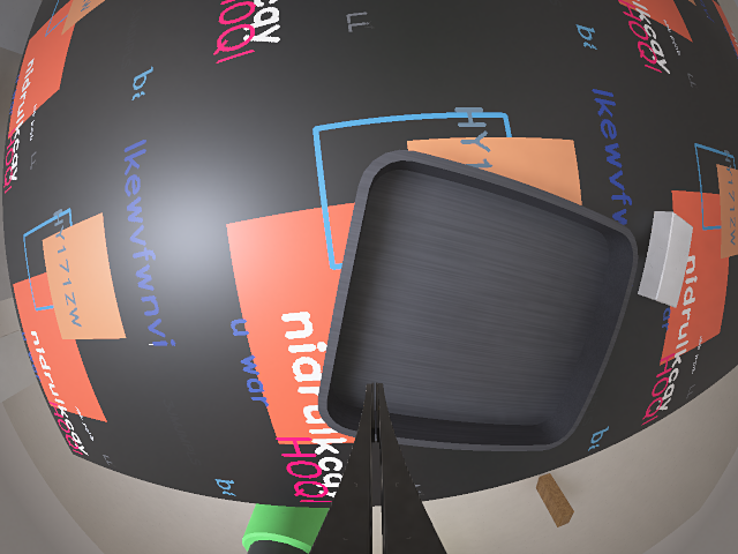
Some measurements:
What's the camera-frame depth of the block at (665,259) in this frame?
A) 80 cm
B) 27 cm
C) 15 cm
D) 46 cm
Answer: C)
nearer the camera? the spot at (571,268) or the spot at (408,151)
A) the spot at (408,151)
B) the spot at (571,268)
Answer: A)
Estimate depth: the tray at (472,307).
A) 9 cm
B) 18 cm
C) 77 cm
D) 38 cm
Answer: B)
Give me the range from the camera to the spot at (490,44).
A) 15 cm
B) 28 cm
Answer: A)
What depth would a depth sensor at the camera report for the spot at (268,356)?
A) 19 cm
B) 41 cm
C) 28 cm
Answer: A)
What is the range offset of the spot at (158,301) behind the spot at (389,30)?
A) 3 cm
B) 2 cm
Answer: A)
